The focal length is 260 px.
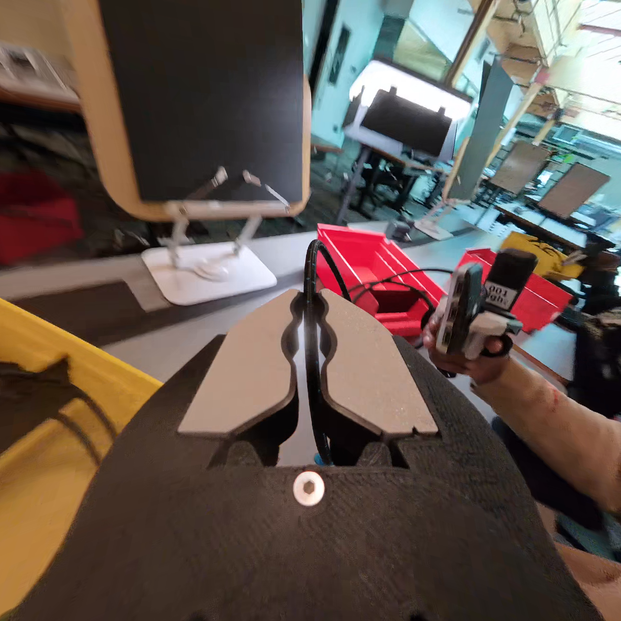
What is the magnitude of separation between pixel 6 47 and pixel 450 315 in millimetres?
1733

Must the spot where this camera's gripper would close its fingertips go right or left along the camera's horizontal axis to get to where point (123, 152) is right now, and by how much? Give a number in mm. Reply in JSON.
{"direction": "left", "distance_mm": 221}

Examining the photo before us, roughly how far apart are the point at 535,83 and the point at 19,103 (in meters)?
7.438

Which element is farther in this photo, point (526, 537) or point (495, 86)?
point (495, 86)

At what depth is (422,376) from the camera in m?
0.079

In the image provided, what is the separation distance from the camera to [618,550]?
0.434 meters

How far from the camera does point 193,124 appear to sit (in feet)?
1.144

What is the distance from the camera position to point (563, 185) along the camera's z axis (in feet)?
6.306

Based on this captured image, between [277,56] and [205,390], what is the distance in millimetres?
529

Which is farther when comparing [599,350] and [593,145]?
[593,145]

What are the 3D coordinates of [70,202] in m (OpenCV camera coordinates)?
(-1.246, -0.562, 1.354)

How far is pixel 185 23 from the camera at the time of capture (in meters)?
0.313

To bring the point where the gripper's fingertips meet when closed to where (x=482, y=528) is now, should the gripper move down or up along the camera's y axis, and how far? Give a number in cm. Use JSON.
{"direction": "down", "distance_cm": 4.7}

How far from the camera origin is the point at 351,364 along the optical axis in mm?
83

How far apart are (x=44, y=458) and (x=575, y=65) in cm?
769.0

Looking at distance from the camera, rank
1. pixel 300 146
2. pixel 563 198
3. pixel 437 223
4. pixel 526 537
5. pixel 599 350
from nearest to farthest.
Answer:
pixel 526 537 → pixel 300 146 → pixel 599 350 → pixel 437 223 → pixel 563 198

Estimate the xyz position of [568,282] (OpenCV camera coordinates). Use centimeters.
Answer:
(126.8, -13.6, 127.9)

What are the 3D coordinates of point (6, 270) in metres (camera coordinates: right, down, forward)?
(-1.423, -0.187, 1.221)

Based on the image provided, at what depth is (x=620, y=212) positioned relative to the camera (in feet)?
13.001

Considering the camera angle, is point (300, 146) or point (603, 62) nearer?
point (300, 146)

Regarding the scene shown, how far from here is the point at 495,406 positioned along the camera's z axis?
402 mm

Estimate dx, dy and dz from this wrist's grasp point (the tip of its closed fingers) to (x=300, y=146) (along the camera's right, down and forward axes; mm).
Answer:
(-17, -294, 338)

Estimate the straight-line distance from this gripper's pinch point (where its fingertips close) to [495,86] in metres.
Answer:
1.345

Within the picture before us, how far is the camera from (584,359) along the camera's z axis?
2.809ft

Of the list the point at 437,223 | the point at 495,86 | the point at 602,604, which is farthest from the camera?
the point at 437,223

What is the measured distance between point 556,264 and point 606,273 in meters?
0.200

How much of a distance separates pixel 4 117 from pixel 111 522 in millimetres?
1666
